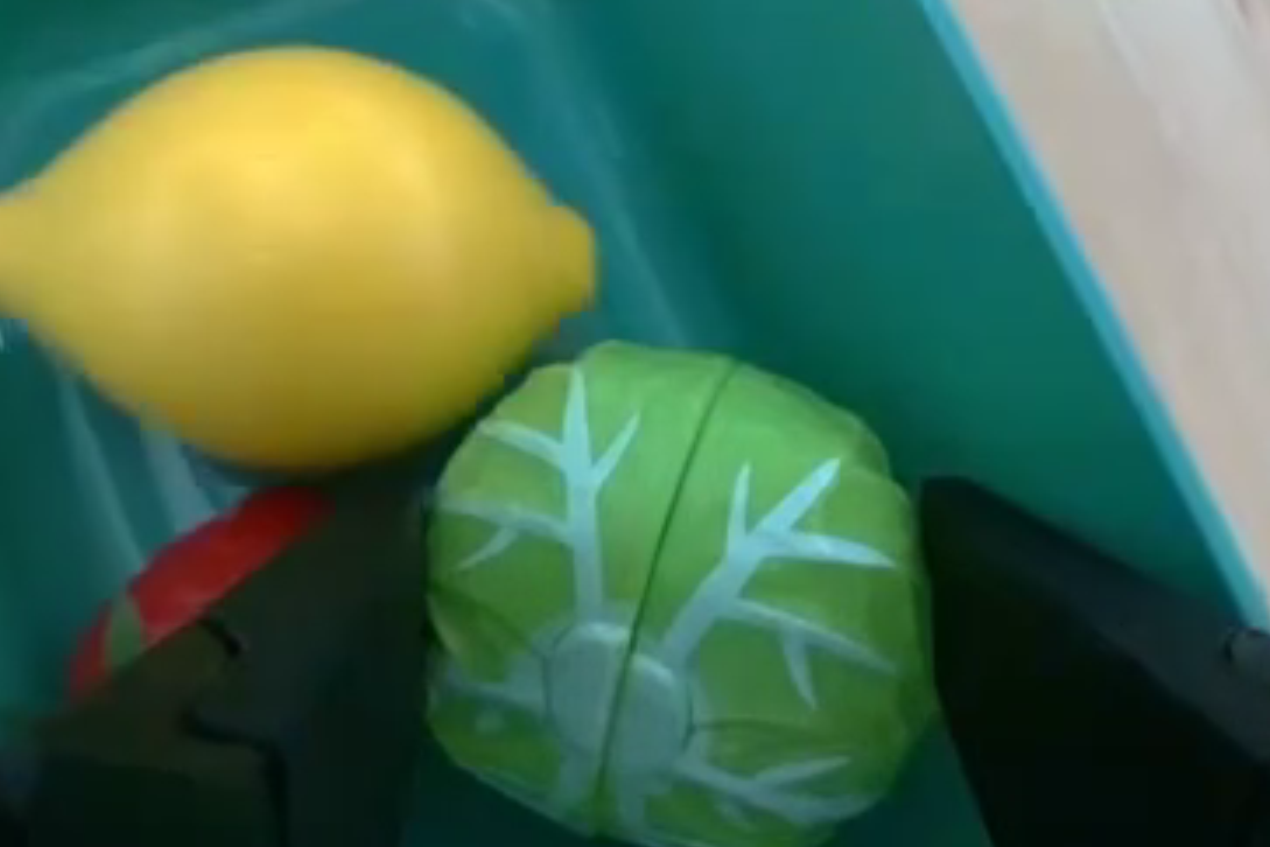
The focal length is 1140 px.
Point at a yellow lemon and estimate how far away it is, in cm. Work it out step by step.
Pixel: (288, 250)
Opposite edges: (122, 107), (441, 426)
Size in the image = sqrt((441 - 122)^2 + (426 - 107)^2) = 451 px
Real size ≈ 4.1 cm
Depth = focal length * real size / size in the image = 1140 * 4.1 / 451 = 10.4 cm
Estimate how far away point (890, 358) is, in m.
0.116
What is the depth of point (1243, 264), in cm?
16.5
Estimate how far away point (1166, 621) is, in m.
0.076
